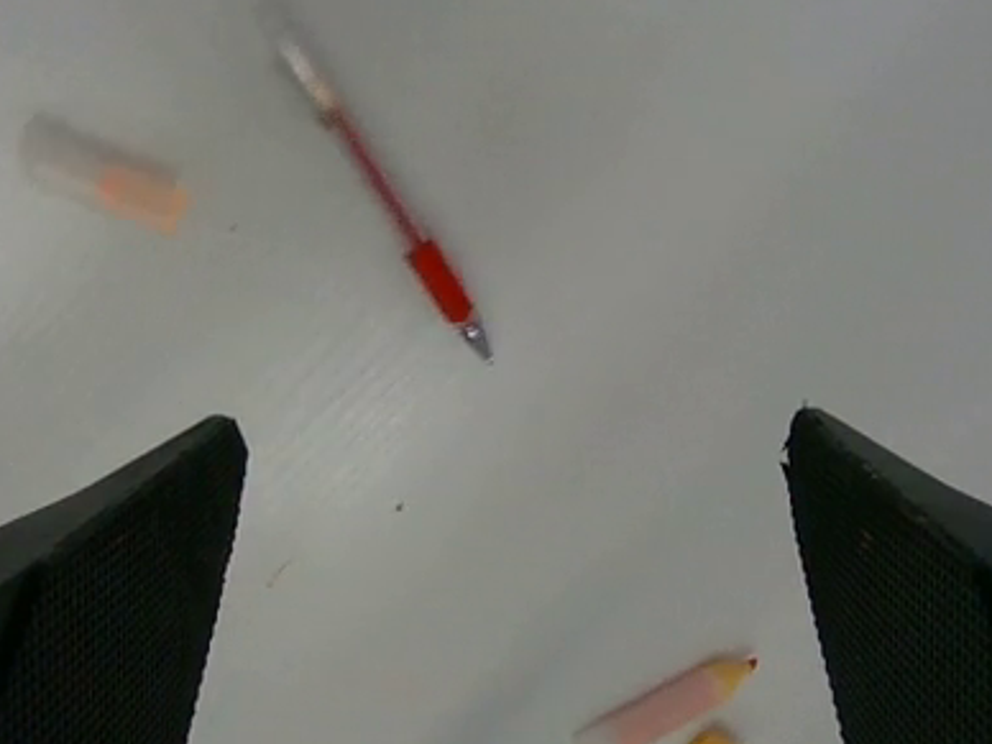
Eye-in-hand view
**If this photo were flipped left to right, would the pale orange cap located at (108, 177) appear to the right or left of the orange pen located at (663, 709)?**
Right.

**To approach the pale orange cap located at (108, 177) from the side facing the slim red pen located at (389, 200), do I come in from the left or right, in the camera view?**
Right.

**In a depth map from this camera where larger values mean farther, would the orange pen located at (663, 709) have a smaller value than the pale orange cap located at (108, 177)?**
No.

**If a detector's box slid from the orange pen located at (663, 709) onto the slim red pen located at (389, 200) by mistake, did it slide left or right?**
Left.

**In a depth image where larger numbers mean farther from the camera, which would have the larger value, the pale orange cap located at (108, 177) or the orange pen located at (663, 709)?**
The orange pen.

